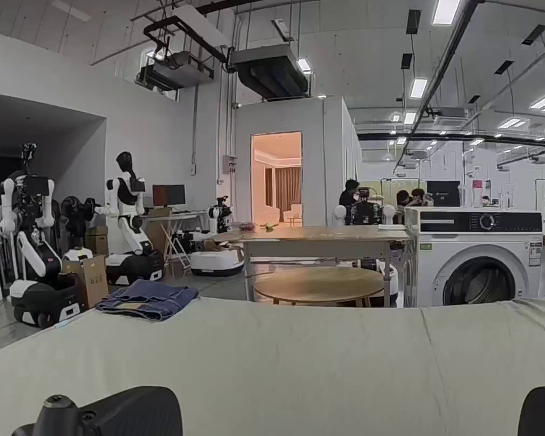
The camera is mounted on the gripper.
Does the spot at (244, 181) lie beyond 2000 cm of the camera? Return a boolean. False
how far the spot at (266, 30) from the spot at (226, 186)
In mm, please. 3955 mm.
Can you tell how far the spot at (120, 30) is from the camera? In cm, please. 512.8 cm.
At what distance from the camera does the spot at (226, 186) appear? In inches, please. 254.9 in.
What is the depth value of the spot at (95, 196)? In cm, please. 452.3 cm.
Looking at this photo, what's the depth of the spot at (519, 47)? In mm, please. 5474 mm.
